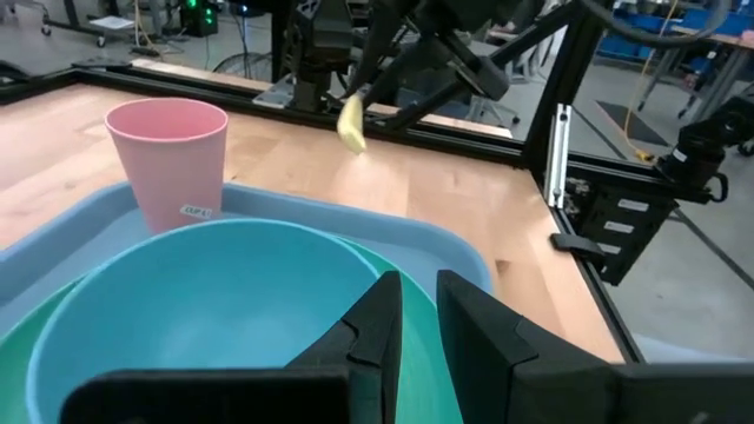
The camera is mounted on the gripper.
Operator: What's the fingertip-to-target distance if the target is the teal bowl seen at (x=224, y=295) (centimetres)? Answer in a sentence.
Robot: The gap from the gripper tips to the teal bowl seen at (x=224, y=295) is around 16.0cm.
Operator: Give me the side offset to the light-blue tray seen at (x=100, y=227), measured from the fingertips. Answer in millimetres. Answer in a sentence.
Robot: To be in line with the light-blue tray seen at (x=100, y=227), the fingertips should slide 253mm to the left.
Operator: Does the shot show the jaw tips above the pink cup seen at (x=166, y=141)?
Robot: No.
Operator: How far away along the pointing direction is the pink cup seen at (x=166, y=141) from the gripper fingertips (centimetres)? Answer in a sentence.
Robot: Ignoring sideways offset, the pink cup seen at (x=166, y=141) is ahead of the fingertips along the gripper's axis by 16.3cm.
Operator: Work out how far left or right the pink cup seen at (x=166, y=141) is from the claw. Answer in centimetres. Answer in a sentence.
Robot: I need to move sideways to line up with the pink cup seen at (x=166, y=141), and the move is 15.6cm to the left.
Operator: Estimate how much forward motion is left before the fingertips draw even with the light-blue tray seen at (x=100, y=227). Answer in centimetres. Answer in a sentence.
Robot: Looking down the gripper's axis, the fingertips are behind the light-blue tray seen at (x=100, y=227) by 20.7cm.
